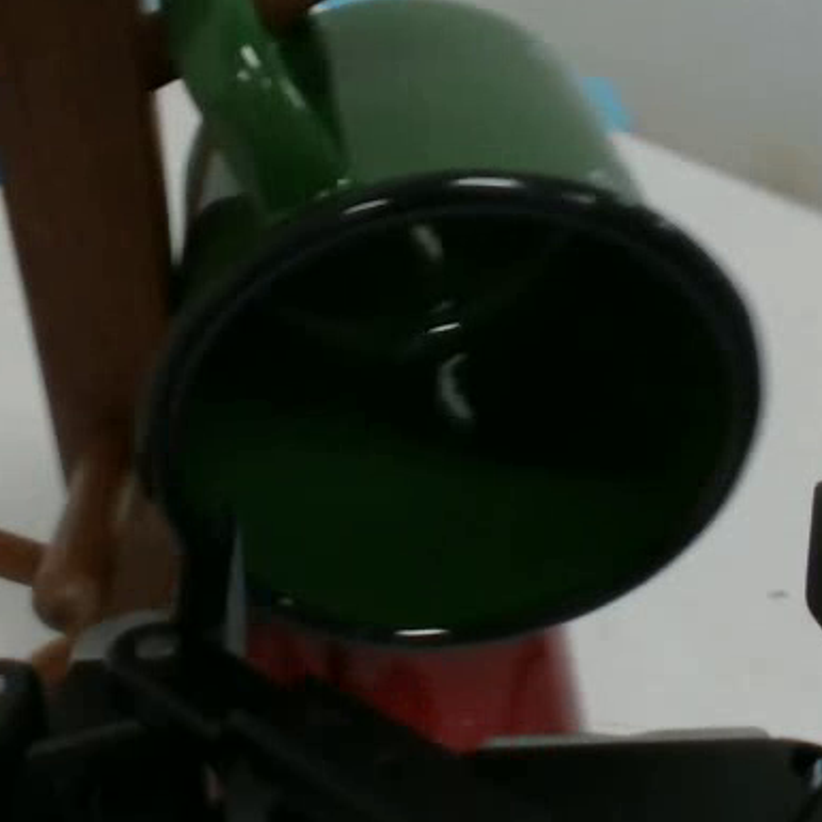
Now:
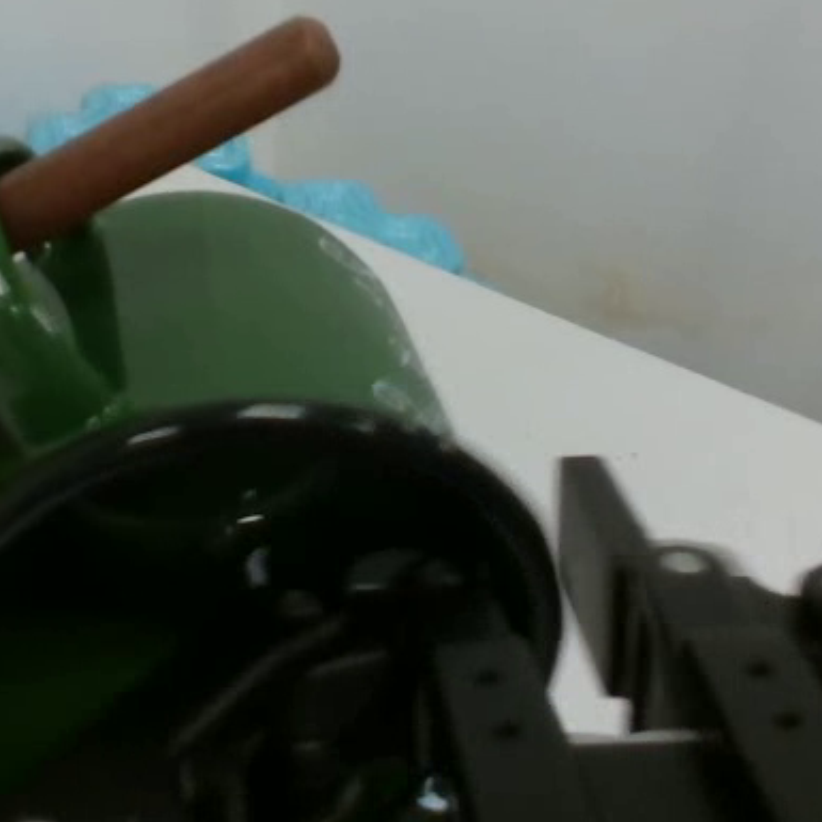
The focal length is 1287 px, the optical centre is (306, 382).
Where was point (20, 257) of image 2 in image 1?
[269, 35]
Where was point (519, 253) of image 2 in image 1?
[685, 119]
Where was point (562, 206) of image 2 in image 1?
[734, 69]
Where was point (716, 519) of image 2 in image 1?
out of view
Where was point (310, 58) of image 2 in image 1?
out of view
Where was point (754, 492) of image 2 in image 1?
out of view
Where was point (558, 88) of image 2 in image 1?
out of view
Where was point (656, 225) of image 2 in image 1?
out of view
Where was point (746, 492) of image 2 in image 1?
out of view
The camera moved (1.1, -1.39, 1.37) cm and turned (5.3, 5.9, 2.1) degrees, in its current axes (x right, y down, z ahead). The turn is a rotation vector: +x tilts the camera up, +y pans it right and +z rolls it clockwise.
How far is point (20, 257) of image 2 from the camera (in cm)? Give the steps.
Match in image 1: (269, 35)
Lens distortion: small
Without the rotation = (269, 35) rotated by (-5.3, -5.9, -2.1) degrees = (127, 162)
Shift in x = 127 - 20 = 107 px
Pixels from centre = 127 - 306 = -179 px
Depth = (focal length * move right - pixels from centre * move ahead) / shift = (1287 * 1.1 - (-179) * 1.37) / 107 = (1415.7 - (-245.23)) / 107 = 1660.93 / 107 = 15.5 cm
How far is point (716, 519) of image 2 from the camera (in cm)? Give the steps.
Match in image 1: out of view, so can't triangulate
Depth ≈ 53.2 cm
